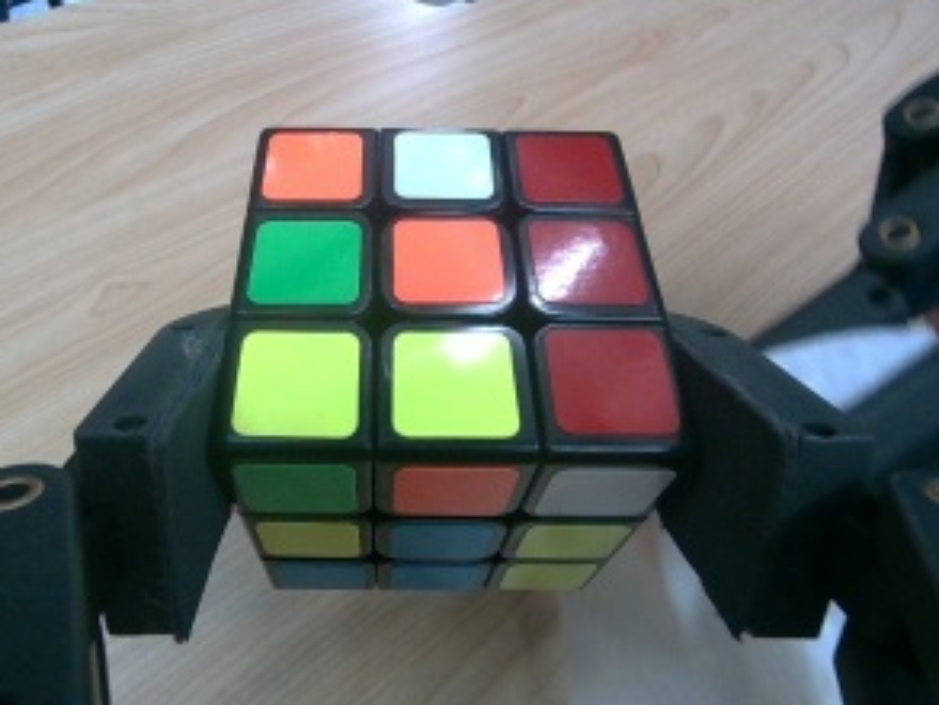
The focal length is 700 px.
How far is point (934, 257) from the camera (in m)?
0.100
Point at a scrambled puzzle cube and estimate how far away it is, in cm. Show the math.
Location: (447, 424)
Endpoints: (229, 358), (668, 358)
Apparent size = 668 − 229 = 439 px
True size ≈ 4.9 cm
Depth = focal length × true size ÷ apparent size = 700 × 4.9 ÷ 439 = 7.8 cm
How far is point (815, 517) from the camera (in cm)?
6.3
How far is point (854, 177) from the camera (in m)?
0.299
